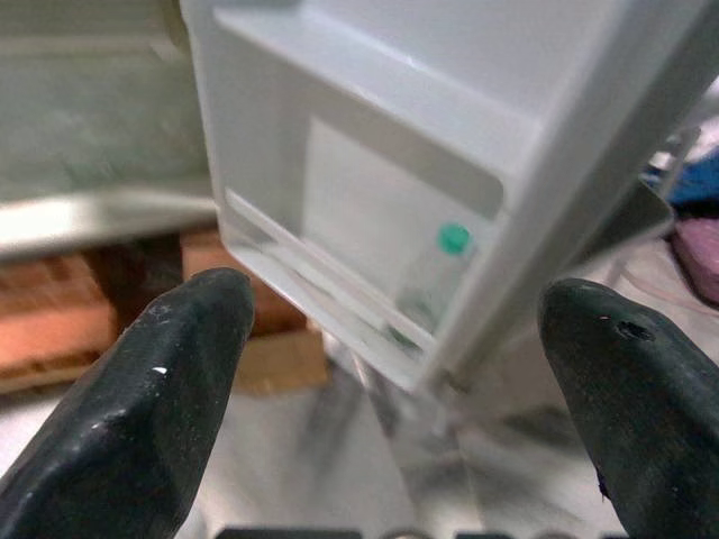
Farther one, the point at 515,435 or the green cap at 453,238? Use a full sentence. Looking at the point at 515,435 and the green cap at 453,238, the one further back is the point at 515,435.
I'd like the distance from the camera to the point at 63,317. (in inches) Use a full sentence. The camera is separated from the point at 63,317 by 31.5 inches.
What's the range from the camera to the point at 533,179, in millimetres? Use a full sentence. From where the picture was taken, the point at 533,179 is about 305 millimetres away.
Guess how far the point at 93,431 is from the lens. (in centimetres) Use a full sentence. Along the camera's viewing axis, the point at 93,431 is 5.4 centimetres out.
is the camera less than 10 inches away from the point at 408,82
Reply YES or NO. NO
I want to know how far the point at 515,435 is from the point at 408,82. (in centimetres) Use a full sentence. Measured in 3D, the distance from the point at 515,435 to the point at 408,82 is 74.1 centimetres.
